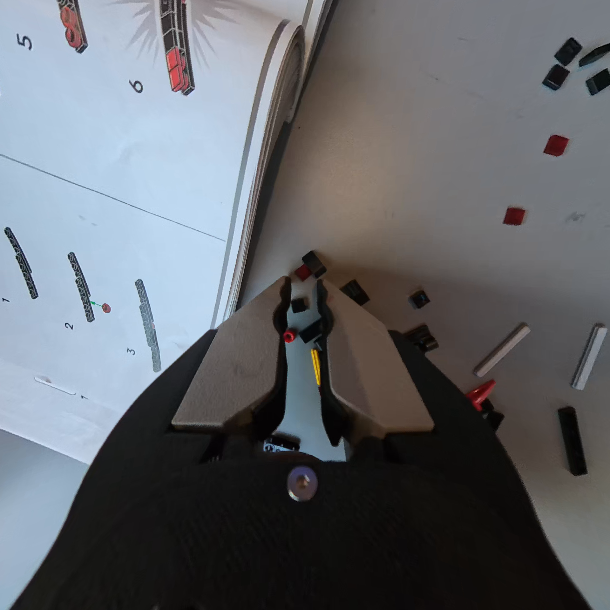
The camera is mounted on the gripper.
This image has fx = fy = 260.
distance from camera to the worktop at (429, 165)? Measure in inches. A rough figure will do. 6 inches
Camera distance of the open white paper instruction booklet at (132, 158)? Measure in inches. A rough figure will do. 4 inches
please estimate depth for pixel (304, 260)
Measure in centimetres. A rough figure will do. 15 centimetres
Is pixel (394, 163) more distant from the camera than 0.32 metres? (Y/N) N
